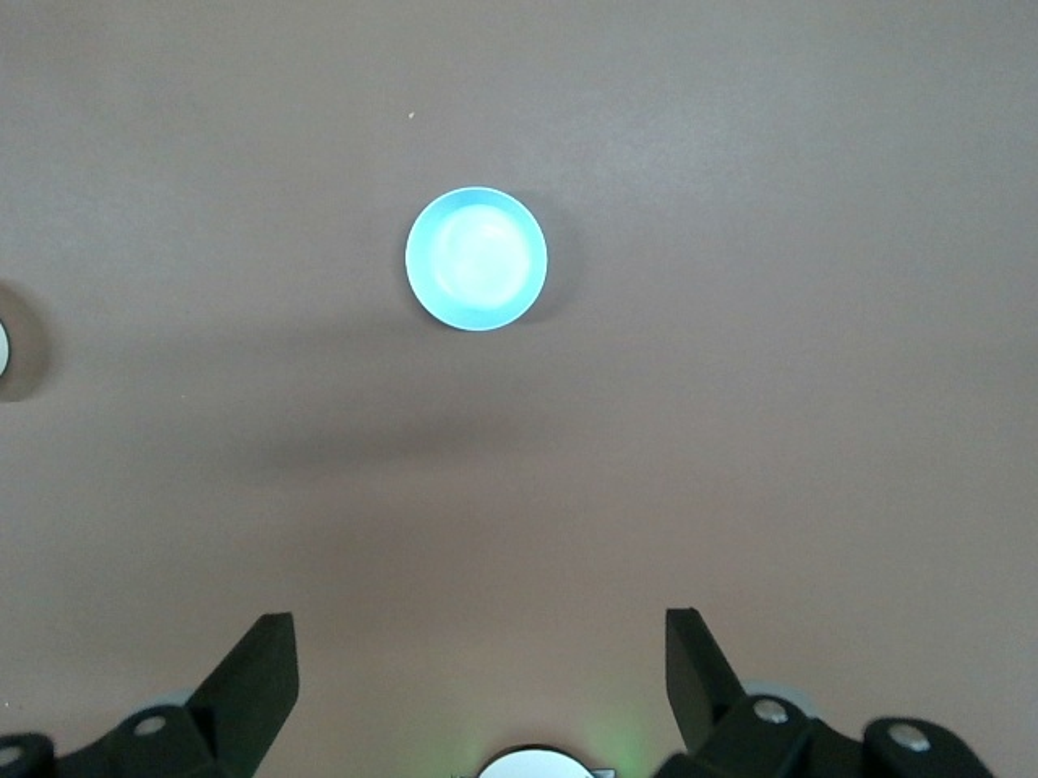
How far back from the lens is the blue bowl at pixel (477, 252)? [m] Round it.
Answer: Roughly 0.56m from the viewpoint.
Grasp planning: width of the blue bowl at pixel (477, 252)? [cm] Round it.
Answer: Something like 12cm.
